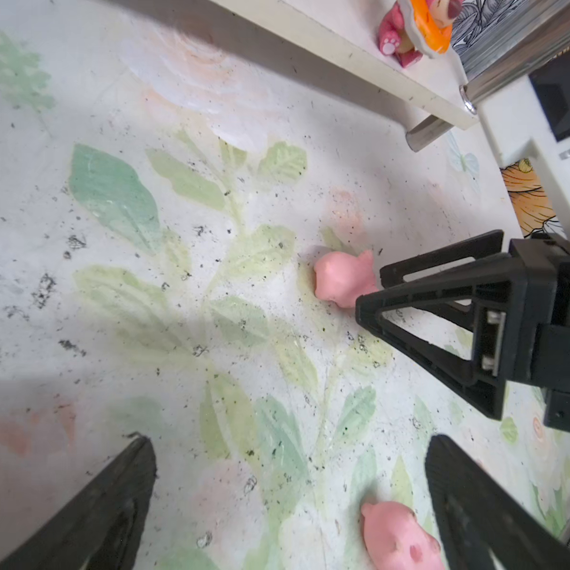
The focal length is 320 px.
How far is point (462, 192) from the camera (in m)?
0.428
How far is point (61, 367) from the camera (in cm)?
11.7
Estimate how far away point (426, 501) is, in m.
0.213
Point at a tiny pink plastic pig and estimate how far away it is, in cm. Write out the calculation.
Position in the image: (344, 271)
Opposite edges: (345, 252), (347, 307)
Size in the image = √((347 − 345)² + (307 − 252)²) = 55 px
Real size ≈ 3.3 cm
Distance from the camera = focal length × real size ÷ size in the image = 320 × 3.3 ÷ 55 = 19.2 cm
